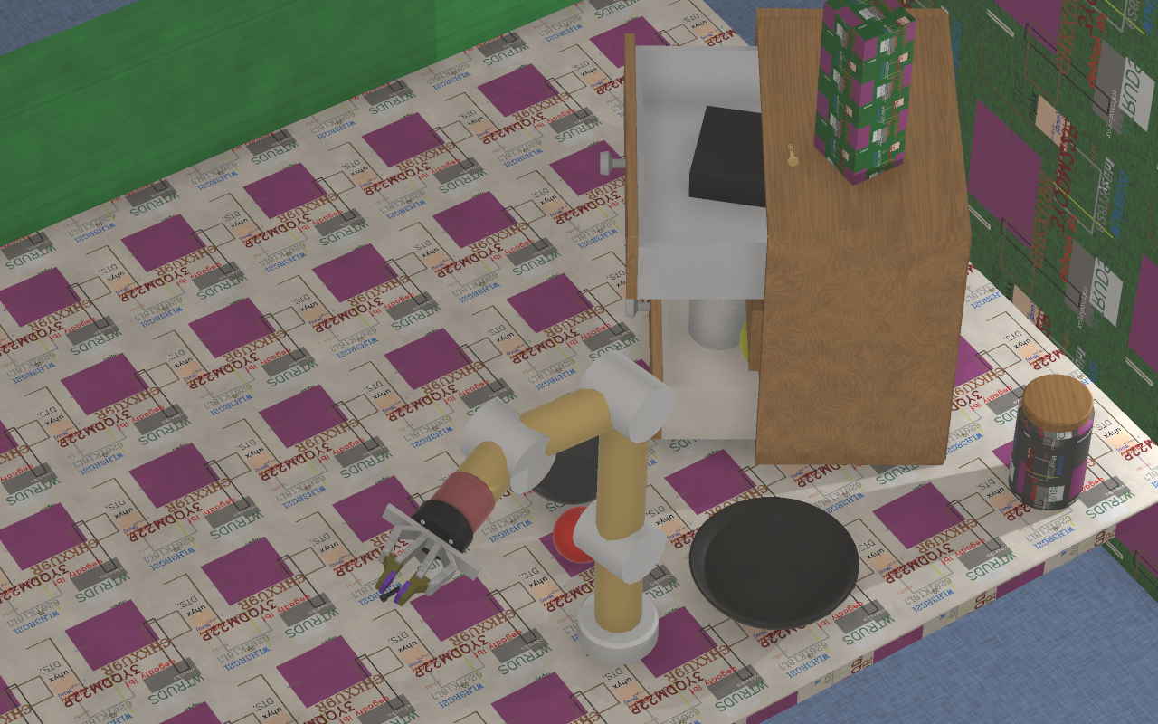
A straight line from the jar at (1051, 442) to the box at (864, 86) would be 1.5 ft long.
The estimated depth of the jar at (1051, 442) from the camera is 13.1 ft.
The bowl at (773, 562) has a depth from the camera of 13.2 ft.
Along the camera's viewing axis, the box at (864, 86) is 12.5 ft out.
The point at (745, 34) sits 18.6 ft from the camera.
